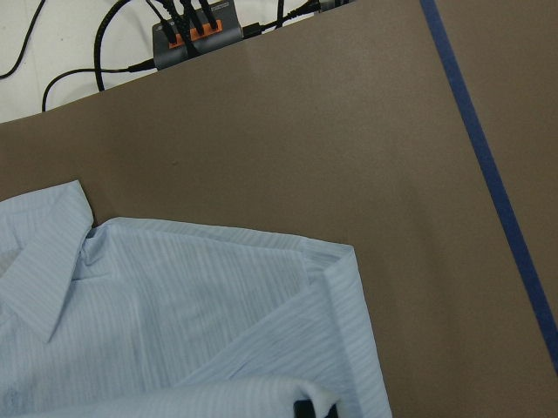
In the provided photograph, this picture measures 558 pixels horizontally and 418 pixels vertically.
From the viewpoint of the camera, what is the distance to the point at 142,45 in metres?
0.451

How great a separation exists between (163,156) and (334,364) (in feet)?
0.644

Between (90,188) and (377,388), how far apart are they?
255 millimetres

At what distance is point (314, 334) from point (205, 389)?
0.324ft

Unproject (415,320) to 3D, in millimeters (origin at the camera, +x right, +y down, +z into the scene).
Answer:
(89, 74, 266)

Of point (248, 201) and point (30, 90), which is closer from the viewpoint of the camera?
point (248, 201)

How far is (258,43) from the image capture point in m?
0.315

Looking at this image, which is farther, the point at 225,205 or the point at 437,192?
the point at 225,205

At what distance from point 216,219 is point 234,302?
6.1 centimetres

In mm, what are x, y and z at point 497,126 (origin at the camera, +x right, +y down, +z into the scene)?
(150, -56, 278)

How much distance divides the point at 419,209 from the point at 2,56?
506mm

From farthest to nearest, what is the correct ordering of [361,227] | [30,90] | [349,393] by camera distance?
[30,90]
[361,227]
[349,393]

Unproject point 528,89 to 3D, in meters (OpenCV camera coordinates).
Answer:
(0.173, -0.082, 0.279)

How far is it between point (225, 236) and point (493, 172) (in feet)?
0.626

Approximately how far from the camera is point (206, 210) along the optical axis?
11.82 inches

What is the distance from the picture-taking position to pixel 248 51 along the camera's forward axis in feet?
1.035

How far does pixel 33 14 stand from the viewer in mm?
480

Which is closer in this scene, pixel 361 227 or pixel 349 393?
pixel 349 393

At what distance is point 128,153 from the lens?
0.317m

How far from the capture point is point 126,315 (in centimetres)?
29.5

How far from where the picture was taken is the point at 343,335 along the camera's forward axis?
10.01 inches

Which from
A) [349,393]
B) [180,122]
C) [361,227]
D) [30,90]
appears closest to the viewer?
[349,393]

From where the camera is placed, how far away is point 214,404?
18.1cm
